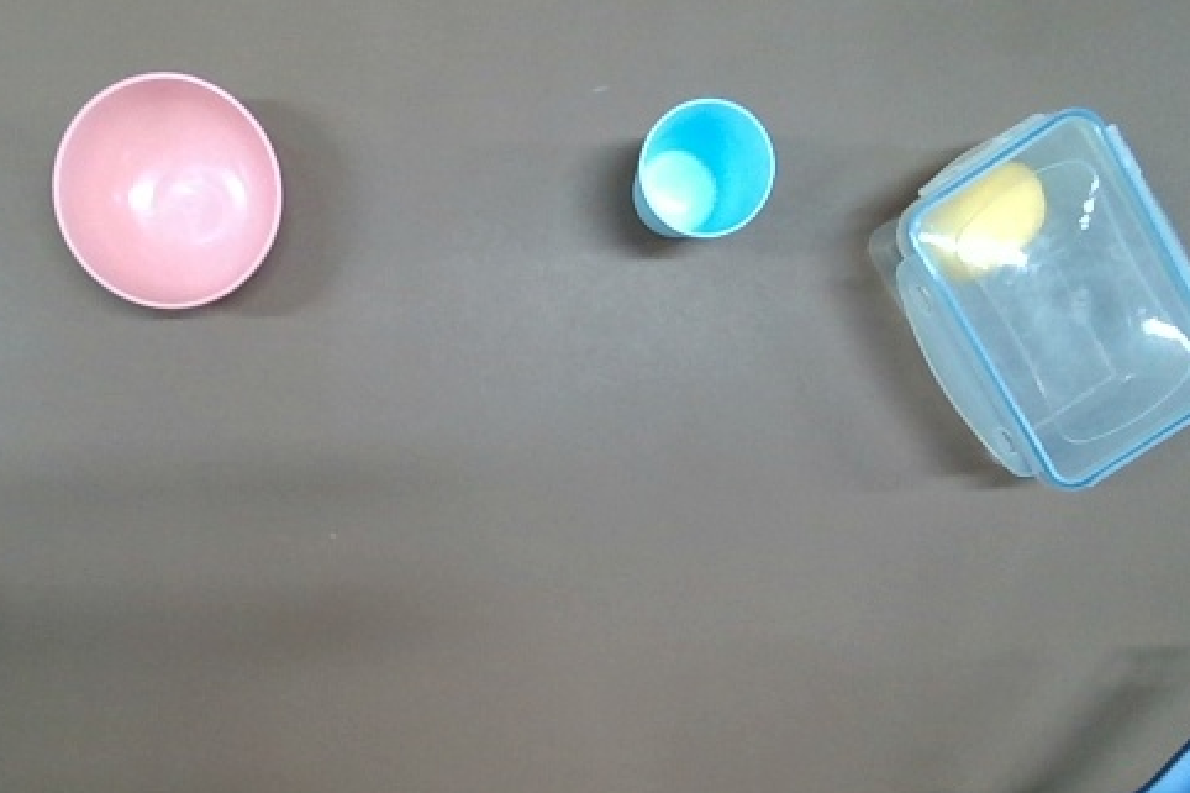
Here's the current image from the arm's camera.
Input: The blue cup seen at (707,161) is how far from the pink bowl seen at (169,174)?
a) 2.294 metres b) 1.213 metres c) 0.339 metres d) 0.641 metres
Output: c
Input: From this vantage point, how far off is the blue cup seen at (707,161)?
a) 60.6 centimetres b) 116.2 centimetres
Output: a
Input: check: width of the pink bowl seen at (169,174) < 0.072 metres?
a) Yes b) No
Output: b
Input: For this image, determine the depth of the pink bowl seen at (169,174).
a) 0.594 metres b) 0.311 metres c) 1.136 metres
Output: a
